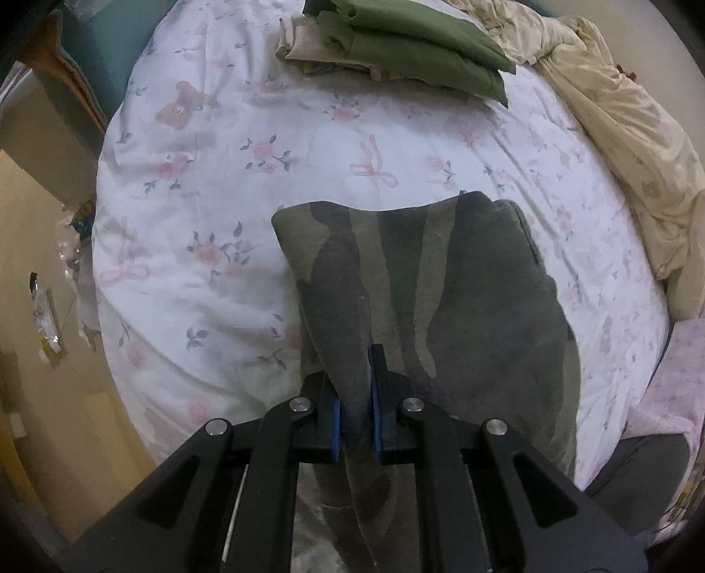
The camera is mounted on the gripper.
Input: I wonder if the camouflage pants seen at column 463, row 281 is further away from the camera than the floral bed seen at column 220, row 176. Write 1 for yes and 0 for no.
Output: 0
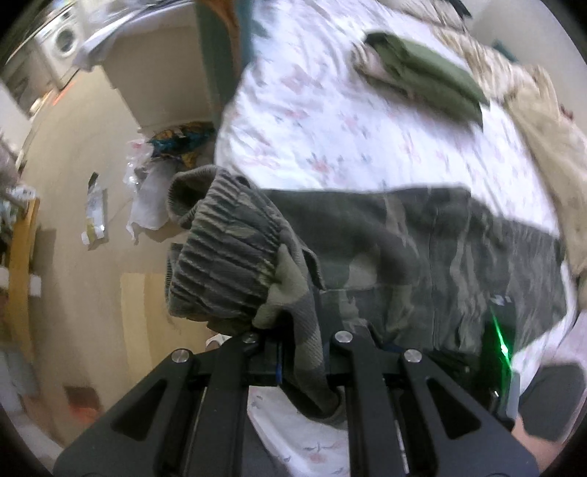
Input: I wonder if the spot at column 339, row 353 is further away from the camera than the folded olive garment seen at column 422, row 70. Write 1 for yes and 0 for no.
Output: 0
